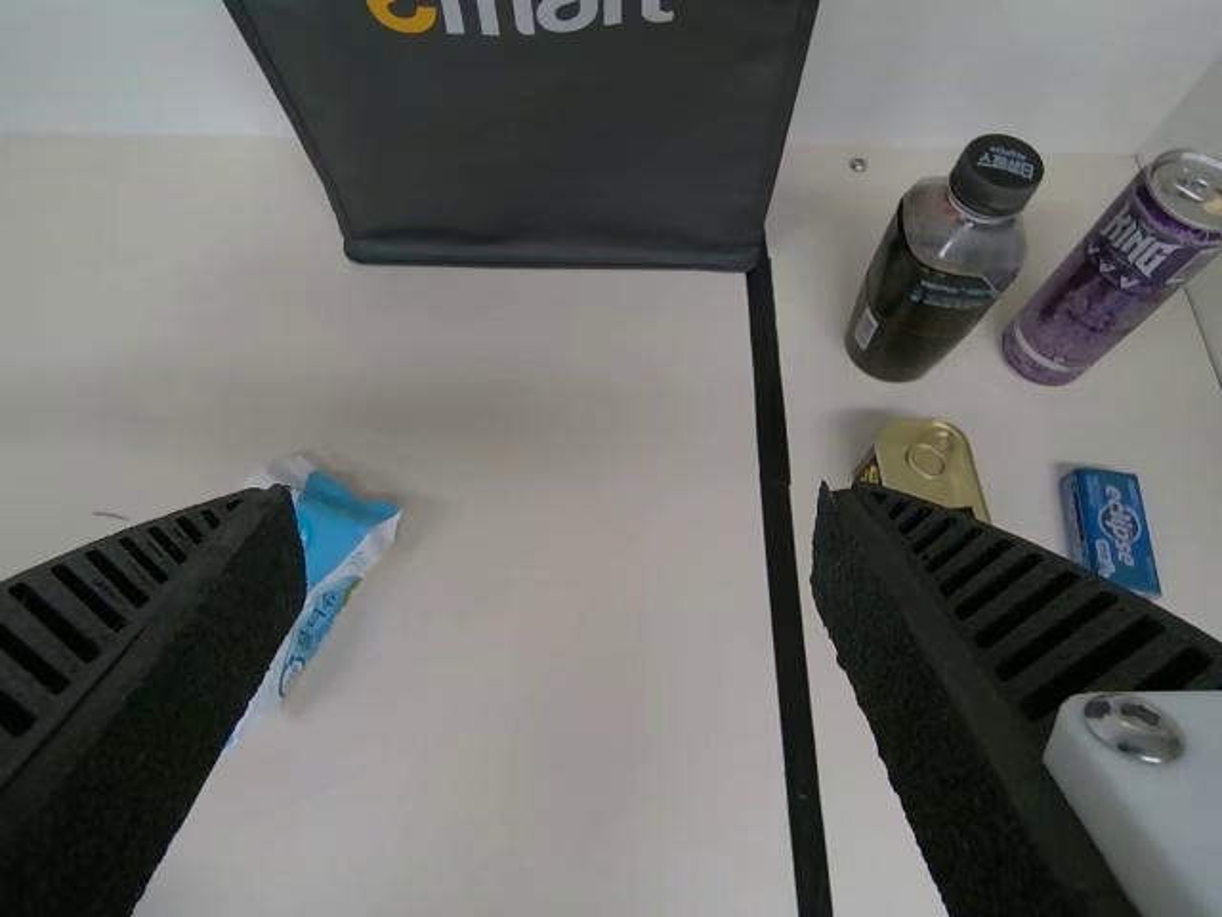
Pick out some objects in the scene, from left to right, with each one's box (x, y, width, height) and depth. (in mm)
1. black emart bag: [225, 0, 592, 269], 437 mm
2. blue and white packet: [229, 455, 172, 288], 410 mm
3. dark plastic bottle: [846, 134, 198, 248], 395 mm
4. gold tin can: [855, 420, 136, 102], 431 mm
5. purple drink can: [1002, 151, 220, 235], 373 mm
6. small blue box: [1062, 468, 99, 128], 447 mm

